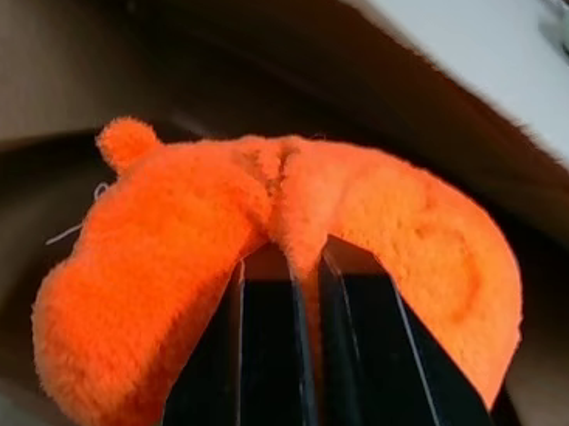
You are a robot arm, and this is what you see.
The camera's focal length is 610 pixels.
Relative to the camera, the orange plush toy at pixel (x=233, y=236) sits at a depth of 10.0 cm.
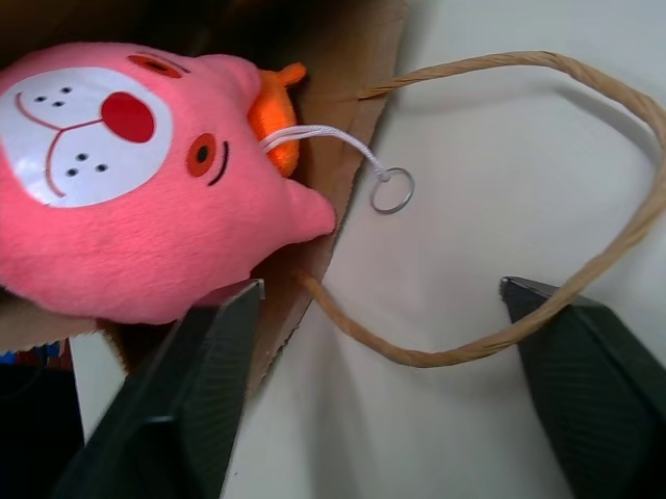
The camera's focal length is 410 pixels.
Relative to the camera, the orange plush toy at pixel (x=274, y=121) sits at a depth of 14.9 cm.
